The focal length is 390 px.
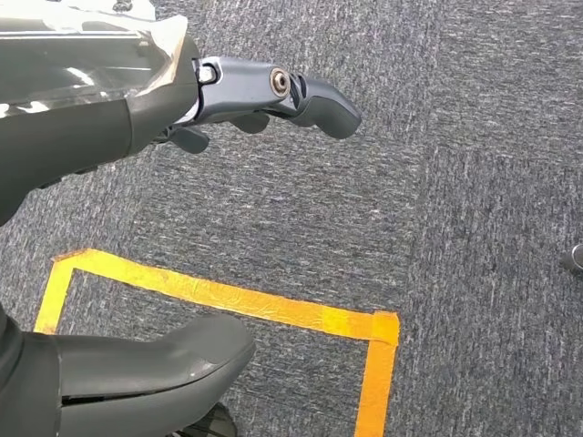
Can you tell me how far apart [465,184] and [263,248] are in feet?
1.158

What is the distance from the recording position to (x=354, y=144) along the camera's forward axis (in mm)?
681

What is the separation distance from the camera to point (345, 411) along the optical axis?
61.5 cm

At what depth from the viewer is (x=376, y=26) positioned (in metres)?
0.713

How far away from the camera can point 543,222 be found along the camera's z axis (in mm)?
669

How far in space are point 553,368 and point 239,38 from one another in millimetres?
753

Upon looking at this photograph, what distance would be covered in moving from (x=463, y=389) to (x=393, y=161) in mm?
378

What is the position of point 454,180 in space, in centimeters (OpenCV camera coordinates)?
(26.9, -6.3, 67.5)

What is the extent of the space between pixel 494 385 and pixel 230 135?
0.587 meters

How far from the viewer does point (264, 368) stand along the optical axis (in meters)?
0.627

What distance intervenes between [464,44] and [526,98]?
0.141 m

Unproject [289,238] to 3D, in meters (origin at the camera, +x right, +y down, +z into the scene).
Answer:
(-0.005, 0.034, 0.657)

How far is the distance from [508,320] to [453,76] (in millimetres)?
417

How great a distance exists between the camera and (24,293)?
63.3cm

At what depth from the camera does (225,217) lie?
65.9 centimetres

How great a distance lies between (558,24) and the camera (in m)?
0.719

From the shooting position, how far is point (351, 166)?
676mm

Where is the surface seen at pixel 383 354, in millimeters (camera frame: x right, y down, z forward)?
(143, 215, 629)
